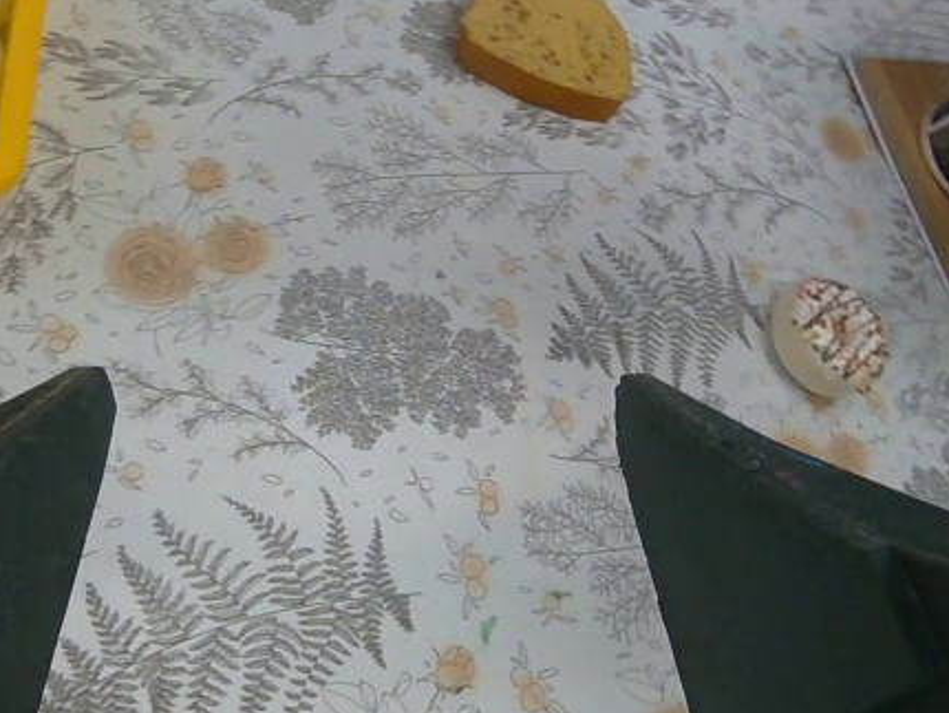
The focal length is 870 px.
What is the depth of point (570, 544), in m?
0.411
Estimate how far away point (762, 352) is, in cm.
50.3
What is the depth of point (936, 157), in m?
0.607
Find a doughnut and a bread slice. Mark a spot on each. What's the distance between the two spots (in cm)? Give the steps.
Doughnut: pixel (830, 334), depth ≈ 48.4 cm
Bread slice: pixel (541, 36), depth ≈ 50.5 cm
Offset across the image ≈ 23.5 cm
Depth offset = 50.5 − 48.4 = 2.1 cm
Distance = √(offset across the image² + depth offset²) = √(23.5² + 2.1²) = 23.6 cm
